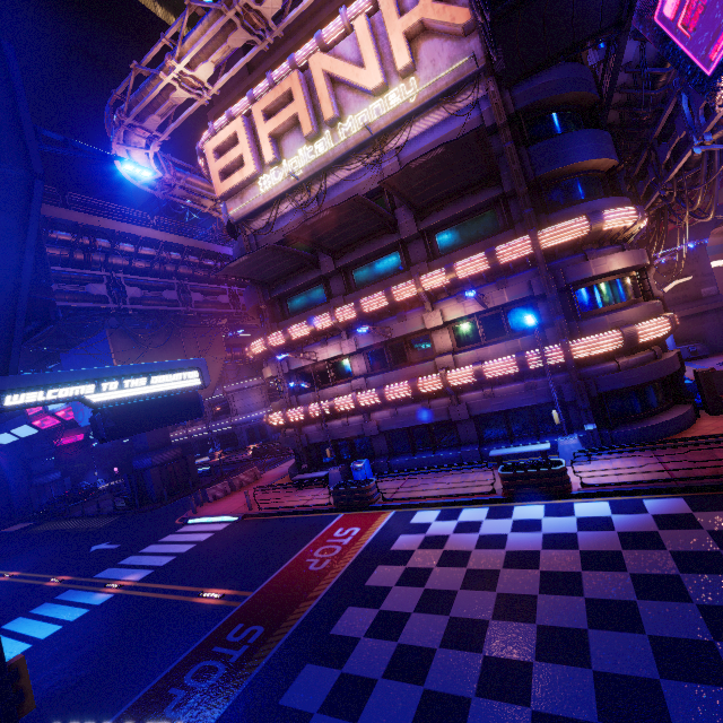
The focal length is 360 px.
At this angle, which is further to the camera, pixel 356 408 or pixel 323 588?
pixel 356 408

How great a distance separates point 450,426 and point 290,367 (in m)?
10.1

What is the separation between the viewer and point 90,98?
61.5m

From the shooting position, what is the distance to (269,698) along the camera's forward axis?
722 cm

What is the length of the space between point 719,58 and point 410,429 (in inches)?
674

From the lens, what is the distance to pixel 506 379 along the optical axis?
16.7 meters

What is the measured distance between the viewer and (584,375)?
49.7ft

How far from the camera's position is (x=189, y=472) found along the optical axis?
31.8 meters

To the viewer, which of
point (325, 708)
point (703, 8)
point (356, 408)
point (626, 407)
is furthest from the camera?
point (356, 408)

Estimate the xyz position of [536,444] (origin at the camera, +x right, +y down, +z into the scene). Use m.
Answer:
(7.82, 3.72, 16.19)

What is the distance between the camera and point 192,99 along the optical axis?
7312 centimetres

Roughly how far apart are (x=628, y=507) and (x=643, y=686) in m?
6.14

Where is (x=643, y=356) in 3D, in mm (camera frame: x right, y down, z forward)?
(11665, -210, 14961)

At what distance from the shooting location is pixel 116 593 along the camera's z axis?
14133 millimetres

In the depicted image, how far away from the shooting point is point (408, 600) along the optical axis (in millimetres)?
9078

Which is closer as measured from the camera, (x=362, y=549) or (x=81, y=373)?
(x=81, y=373)

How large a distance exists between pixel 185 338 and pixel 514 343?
24220 millimetres

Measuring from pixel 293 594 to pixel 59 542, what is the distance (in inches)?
958

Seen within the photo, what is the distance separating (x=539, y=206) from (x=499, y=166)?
243 cm

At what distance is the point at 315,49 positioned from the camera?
1873 cm

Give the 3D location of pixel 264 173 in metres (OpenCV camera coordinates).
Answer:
(-5.50, -10.71, 20.58)

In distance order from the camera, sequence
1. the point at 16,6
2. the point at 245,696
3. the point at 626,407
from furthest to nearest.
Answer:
the point at 16,6 → the point at 626,407 → the point at 245,696
